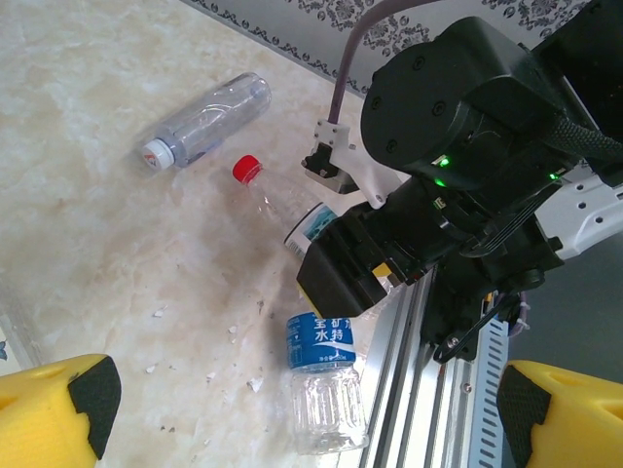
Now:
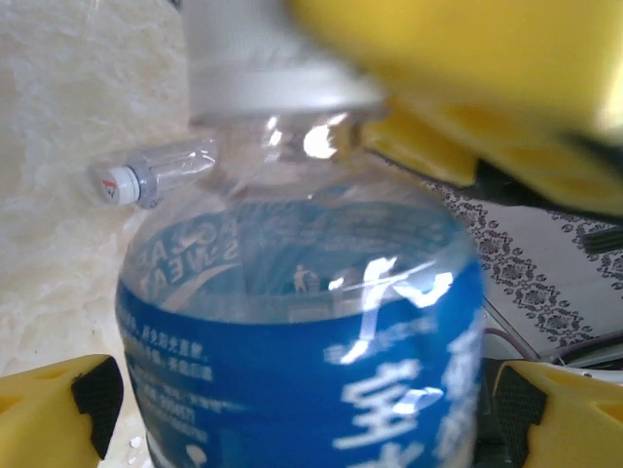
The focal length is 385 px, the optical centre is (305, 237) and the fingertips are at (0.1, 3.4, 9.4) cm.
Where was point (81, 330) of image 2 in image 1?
[169, 266]
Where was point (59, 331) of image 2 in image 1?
[156, 270]
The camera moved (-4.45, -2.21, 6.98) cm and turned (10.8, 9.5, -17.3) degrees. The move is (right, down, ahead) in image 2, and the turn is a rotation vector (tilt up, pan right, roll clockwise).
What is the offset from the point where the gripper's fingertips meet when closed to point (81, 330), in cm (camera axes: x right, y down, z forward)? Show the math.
Same point in image 1: (169, 266)
Lens distortion: small
Without the rotation = (169, 266) rotated by (-10.8, -9.5, 17.3) degrees = (74, 288)
Shift in y = 288 − 330 = -42 px
Pixels from centre = 288 − 237 = 51 px
Depth = (focal length × move down − pixels from centre × move ahead) ÷ shift = (385 × (-2.21) − 51 × 6.98) ÷ (-42) = (-850.85 − 355.98) ÷ (-42) = -1206.83 ÷ (-42) = 28.7 cm
Right of the camera ≈ -16.9 cm
Down from the camera ≈ 7.0 cm
Offset = (right, down, depth) − fingertips = (-16.9, 7.0, 28.7) − (0.1, 3.4, 9.4) = (-17.0, 3.6, 19.3) cm
Would the fingertips close on that exact spot? no
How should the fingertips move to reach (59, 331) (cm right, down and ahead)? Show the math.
Same point in image 1: (156, 270)
Lens distortion: small
Without the rotation = (156, 270) rotated by (-10.8, -9.5, 17.3) degrees = (58, 288)
Shift in y = 288 − 331 = -43 px
Pixels from centre = 288 − 237 = 51 px
Depth = (focal length × move down − pixels from centre × move ahead) ÷ shift = (385 × (-2.21) − 51 × 6.98) ÷ (-43) = (-850.85 − 355.98) ÷ (-43) = -1206.83 ÷ (-43) = 28.1 cm
Right of the camera ≈ -18.2 cm
Down from the camera ≈ 6.9 cm
Offset = (right, down, depth) − fingertips = (-18.2, 6.9, 28.1) − (0.1, 3.4, 9.4) = (-18.3, 3.5, 18.7) cm
Would the fingertips close on that exact spot? no
